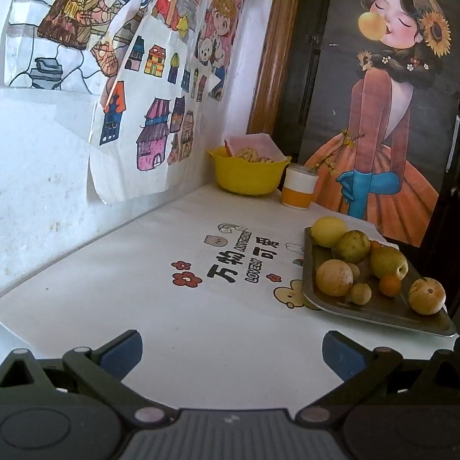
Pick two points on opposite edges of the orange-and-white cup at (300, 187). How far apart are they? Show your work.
Physical span ≈ 7.8 cm
Opposite edges: (284, 183), (314, 191)
Span in the image = √((314 - 284)² + (191 - 183)²) = 31 px
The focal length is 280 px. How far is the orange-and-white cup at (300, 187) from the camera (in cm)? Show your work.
Depth = focal length · physical span / span in the image = 280 · 7.8 / 31 = 70.5 cm
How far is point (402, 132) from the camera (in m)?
0.829
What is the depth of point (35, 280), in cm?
21.8
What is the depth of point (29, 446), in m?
0.037
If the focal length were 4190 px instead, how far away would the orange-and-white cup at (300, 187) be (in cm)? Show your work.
Depth = focal length · physical span / span in the image = 4190 · 7.8 / 31 = 1054.3 cm
